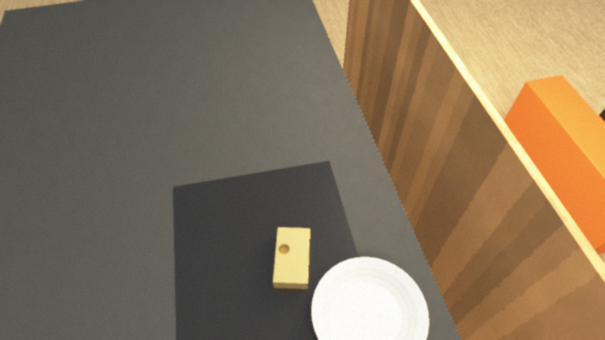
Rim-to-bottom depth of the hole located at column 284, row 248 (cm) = 2.0
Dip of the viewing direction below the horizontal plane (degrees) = 54
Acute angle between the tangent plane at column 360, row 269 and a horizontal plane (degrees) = 26
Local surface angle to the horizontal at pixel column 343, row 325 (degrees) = 1
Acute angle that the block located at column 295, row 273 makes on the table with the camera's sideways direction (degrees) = 88
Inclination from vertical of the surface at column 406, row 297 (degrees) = 66
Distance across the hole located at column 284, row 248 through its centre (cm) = 2.5
